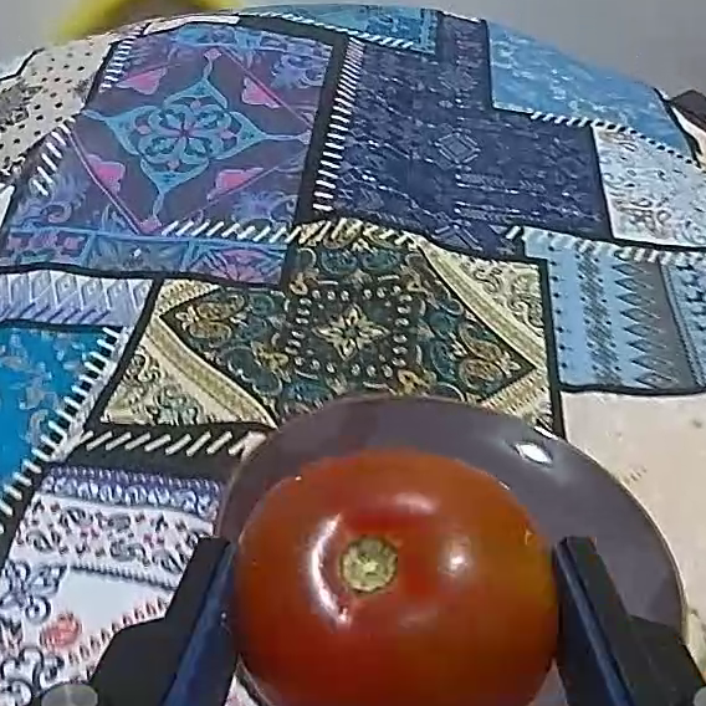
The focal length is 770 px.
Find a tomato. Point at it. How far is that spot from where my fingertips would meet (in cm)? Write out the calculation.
Where the fingertips would meet: pixel (399, 561), depth ≈ 13.1 cm
Tomato: pixel (394, 589), depth ≈ 9.7 cm
Forward = object depth - fingertip depth = 9.7 - 13.1 = -3.4 cm
Right of the fingertips ≈ -0.1 cm
Down from the fingertips ≈ -0.5 cm
Total distance = sqrt(forward^2 + right^2 + down^2) = sqrt((-3.4)^2 + (-0.1)^2 + (-0.5)^2) = 3.4 cm
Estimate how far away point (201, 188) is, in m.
0.495
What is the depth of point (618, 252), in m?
0.510
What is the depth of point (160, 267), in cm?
44.7
